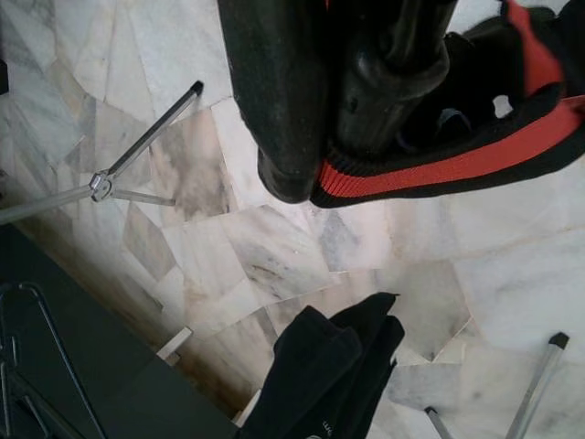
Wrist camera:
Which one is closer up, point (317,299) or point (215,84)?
point (215,84)

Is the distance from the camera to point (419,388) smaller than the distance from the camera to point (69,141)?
yes

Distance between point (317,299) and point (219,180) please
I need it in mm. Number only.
455

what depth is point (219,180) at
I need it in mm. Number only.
1075

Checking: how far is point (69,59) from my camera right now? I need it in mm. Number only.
1150

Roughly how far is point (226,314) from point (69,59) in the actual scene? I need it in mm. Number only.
985

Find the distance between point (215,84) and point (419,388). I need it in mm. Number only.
1015

